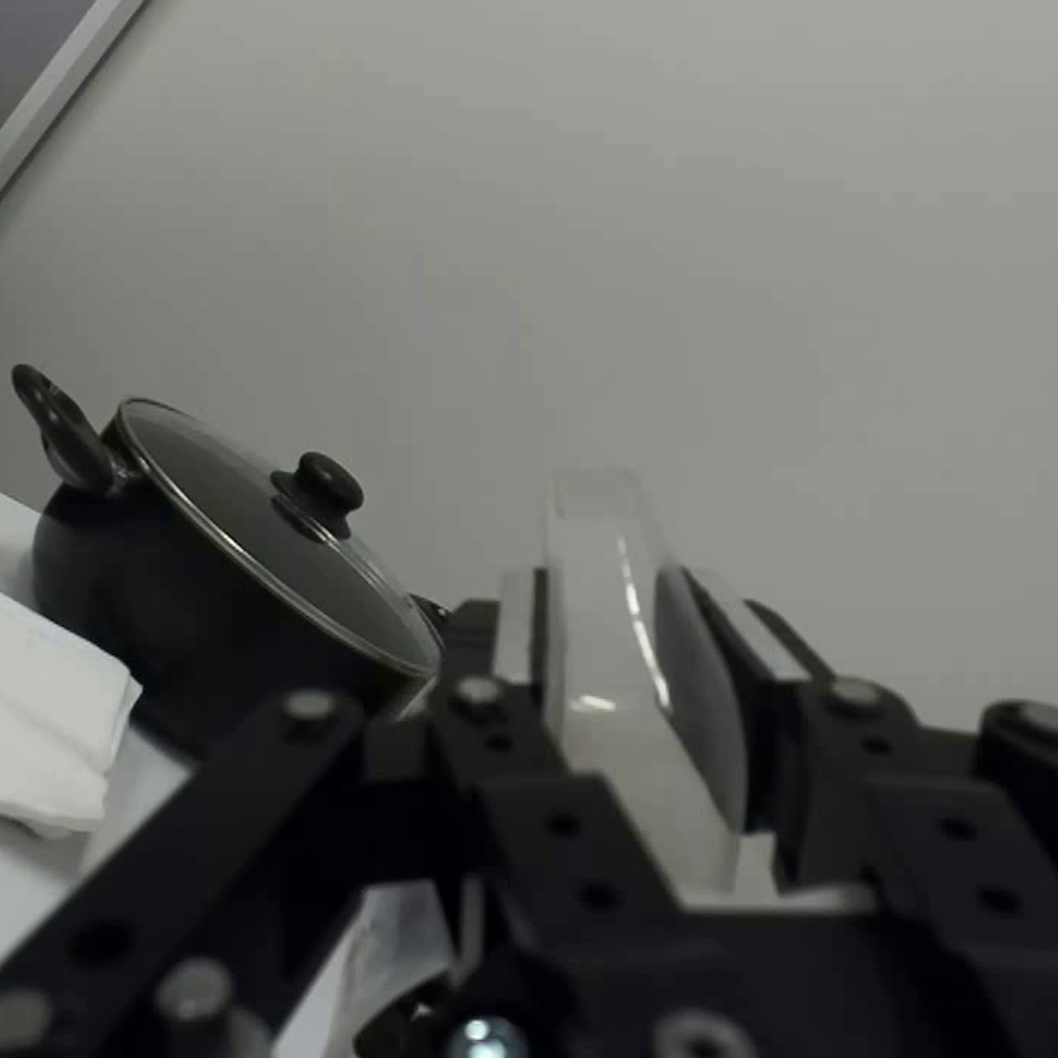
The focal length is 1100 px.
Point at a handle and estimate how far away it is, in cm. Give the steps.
Pixel: (89, 469)
Edge pixels: (14, 369), (111, 497)
Size in the image = √((111 - 14)² + (497 - 369)²) = 161 px
Actual size ≈ 7.8 cm
Depth = focal length · actual size / size in the image = 1100 · 7.8 / 161 = 53.3 cm
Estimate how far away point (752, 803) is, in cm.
14.3
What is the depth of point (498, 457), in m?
0.971
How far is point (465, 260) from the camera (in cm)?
100.3
